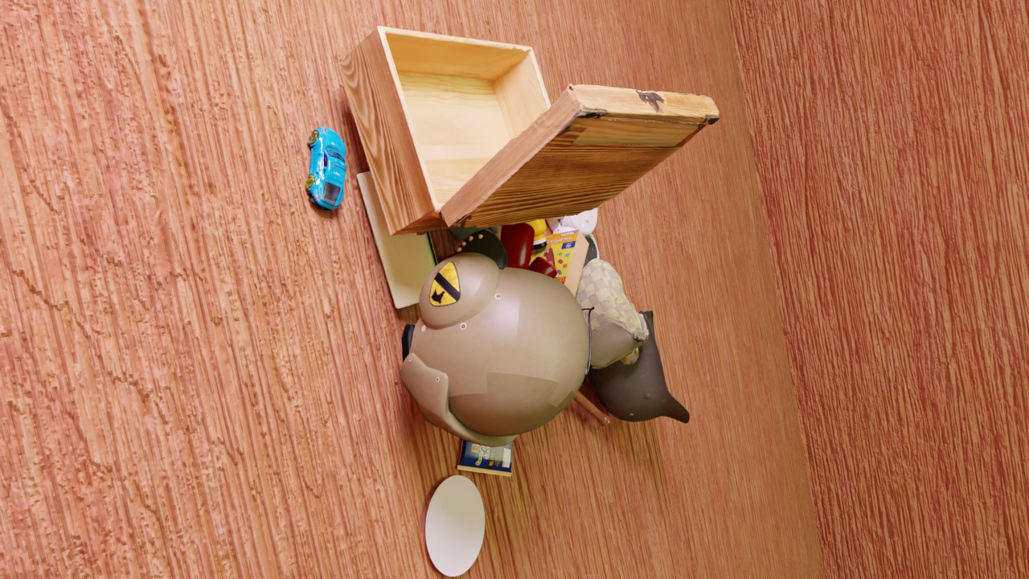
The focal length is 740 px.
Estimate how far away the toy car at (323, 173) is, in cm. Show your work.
Opposite edges: (328, 127), (323, 209)
Real span: about 10.0 cm
Span in pixels = sqrt((328 - 323)^2 + (209 - 127)^2) = 82 px
Distance from the camera = focal length * real span / span in pixels = 740 * 10.0 / 82 = 90.2 cm
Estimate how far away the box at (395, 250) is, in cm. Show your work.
Opposite edges: (368, 172), (408, 306)
Real span: about 19.2 cm
Span in pixels = sqrt((408 - 368)^2 + (306 - 172)^2) = 140 px
Distance from the camera = focal length * real span / span in pixels = 740 * 19.2 / 140 = 101.5 cm
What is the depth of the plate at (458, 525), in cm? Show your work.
Opposite edges: (454, 474), (454, 576)
Real span: about 14.3 cm
Span in pixels = 576 - 474 = 102 px
Distance from the camera = focal length * real span / span in pixels = 740 * 14.3 / 102 = 103.7 cm
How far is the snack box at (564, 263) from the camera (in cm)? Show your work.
Opposite edges: (532, 254), (576, 294)
Real span: about 10.3 cm
Span in pixels = sqrt((576 - 532)^2 + (294 - 254)^2) = 59 px
Distance from the camera = focal length * real span / span in pixels = 740 * 10.3 / 59 = 129.2 cm
